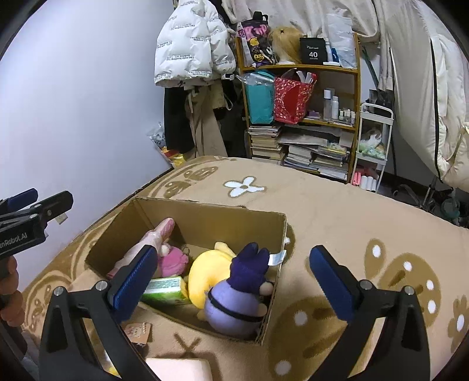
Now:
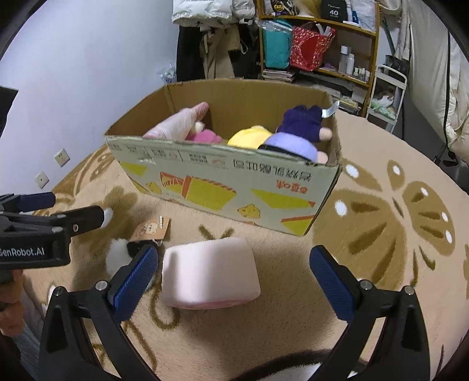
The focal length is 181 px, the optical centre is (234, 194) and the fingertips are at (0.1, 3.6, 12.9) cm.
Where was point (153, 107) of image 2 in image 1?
[127, 222]
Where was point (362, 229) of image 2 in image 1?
[320, 336]
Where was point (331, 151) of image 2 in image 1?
[270, 303]
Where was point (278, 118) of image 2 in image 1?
[239, 237]
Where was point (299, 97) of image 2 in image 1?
[256, 221]
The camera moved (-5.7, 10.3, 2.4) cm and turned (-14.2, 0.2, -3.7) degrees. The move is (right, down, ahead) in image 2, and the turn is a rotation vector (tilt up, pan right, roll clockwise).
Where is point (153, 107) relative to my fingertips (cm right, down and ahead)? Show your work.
In image 1: (127, 222)
Lens distortion: too large to triangulate
Depth: about 23.2 cm
Right of the camera: about -12.2 cm
Down from the camera: about -13.2 cm
From the fingertips = (right, down, depth) - fingertips = (-12.2, -13.2, 23.2) - (0.1, 3.6, 12.9) = (-12.3, -16.8, 10.3) cm
Would closing now pinch that exact spot? no
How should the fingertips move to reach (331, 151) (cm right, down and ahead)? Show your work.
In image 1: (270, 303)
Lens distortion: too large to triangulate
Depth: about 12.9 cm
Right of the camera: about 8.0 cm
Down from the camera: about -3.5 cm
From the fingertips = (right, down, depth) - fingertips = (8.0, -3.5, 12.9) - (0.1, 3.6, 12.9) = (7.9, -7.1, 0.0) cm
Would closing now pinch that exact spot? no
